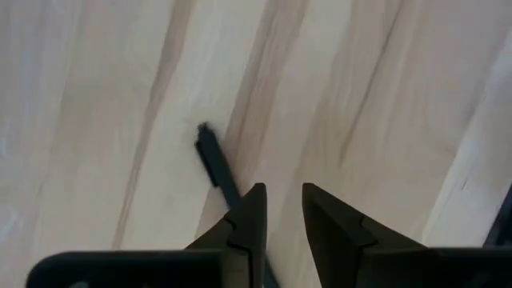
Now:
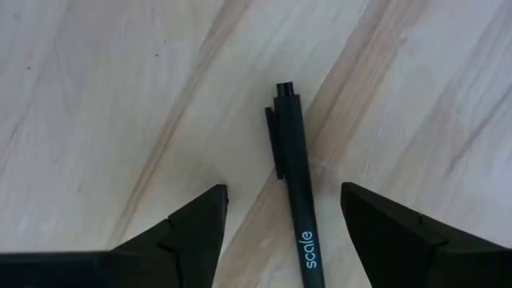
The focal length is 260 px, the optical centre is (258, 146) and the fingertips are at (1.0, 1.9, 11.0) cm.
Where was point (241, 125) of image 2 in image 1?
[182, 157]
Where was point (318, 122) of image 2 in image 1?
[234, 143]
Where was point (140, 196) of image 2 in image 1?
[129, 207]
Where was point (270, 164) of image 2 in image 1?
[208, 179]
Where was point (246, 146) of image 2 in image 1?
[189, 170]
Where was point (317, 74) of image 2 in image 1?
[225, 111]
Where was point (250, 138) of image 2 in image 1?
[190, 164]
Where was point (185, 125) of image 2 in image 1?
[147, 161]
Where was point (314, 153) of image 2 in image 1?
[236, 165]
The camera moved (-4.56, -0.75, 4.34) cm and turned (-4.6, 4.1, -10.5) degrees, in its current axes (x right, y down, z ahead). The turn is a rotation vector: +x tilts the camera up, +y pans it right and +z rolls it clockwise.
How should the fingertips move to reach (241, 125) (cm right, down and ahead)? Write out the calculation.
Same point in image 1: (182, 157)
Lens distortion: small
With the camera's turn undone = (182, 157) rotated by (4.6, -4.1, 10.5) degrees = (162, 120)
Parallax in x = 162 - 241 = -79 px
Pixels from centre = 162 - 258 = -96 px
Depth = (focal length × move right - pixels from centre × move ahead) / parallax = (260 × (-4.56) - (-96) × 4.34) / (-79) = (-1185.6 - (-416.64)) / (-79) = -768.96 / (-79) = 9.7 cm
Right of the camera = (x - centre x) × depth / focal length = (241 - 258) × 9.7 / 260 = -0.6 cm
Down from the camera = (y - centre y) × depth / focal length = (125 - 146) × 9.7 / 260 = -0.8 cm
From the fingertips = (right, down, depth) - fingertips = (-0.6, -0.8, 9.7) - (1.0, 1.9, 11.0) = (-1.6, -2.7, -1.3) cm
Would closing now pinch that exact spot? no
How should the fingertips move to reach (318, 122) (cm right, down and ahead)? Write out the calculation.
Same point in image 1: (234, 143)
Lens distortion: small
With the camera's turn undone = (234, 143) rotated by (4.6, -4.1, 10.5) degrees = (218, 116)
Parallax in x = 218 - 318 = -100 px
Pixels from centre = 218 - 258 = -40 px
Depth = (focal length × move right - pixels from centre × move ahead) / parallax = (260 × (-4.56) - (-40) × 4.34) / (-100) = (-1185.6 - (-173.6)) / (-100) = -1012 / (-100) = 10.1 cm
Right of the camera = (x - centre x) × depth / focal length = (318 - 258) × 10.1 / 260 = 2.3 cm
Down from the camera = (y - centre y) × depth / focal length = (122 - 146) × 10.1 / 260 = -0.9 cm
From the fingertips = (right, down, depth) - fingertips = (2.3, -0.9, 10.1) - (1.0, 1.9, 11.0) = (1.3, -2.8, -0.9) cm
Would closing now pinch that exact spot? no
